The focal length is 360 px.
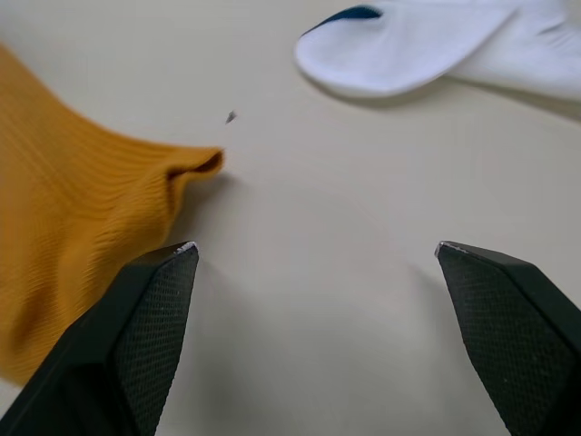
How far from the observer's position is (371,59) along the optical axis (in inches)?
7.25

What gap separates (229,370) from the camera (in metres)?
0.096

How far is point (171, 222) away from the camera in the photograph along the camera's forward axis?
4.21 inches

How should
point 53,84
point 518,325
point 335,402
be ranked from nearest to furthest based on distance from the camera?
1. point 518,325
2. point 335,402
3. point 53,84

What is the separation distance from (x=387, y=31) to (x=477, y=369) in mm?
181

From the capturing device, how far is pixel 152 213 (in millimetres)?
100

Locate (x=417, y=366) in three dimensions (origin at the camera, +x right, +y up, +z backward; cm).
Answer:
(3.6, -4.2, -9.9)

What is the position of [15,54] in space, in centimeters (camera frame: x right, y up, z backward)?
(-13.3, 7.8, -17.0)

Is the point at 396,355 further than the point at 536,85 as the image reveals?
No

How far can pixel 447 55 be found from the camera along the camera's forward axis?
183 mm

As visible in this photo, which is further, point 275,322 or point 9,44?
point 9,44

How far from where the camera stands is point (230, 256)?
0.120m

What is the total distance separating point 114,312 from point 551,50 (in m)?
0.249

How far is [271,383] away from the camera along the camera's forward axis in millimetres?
98

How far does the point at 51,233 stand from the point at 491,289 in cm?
13.0

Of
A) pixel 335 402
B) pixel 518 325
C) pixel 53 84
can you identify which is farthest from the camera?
pixel 53 84

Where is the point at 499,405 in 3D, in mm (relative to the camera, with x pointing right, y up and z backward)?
(43, -39, -72)

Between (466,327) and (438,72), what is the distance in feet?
0.454

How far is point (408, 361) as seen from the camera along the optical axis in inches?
3.95

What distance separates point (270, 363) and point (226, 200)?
0.198 feet

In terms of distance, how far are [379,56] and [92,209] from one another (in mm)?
155

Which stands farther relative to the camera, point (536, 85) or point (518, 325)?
point (536, 85)

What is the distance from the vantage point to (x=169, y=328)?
3.06 inches
